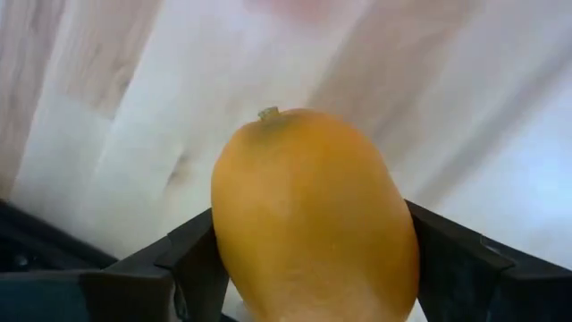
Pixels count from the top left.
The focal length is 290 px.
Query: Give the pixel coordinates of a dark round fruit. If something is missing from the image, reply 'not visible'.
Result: not visible
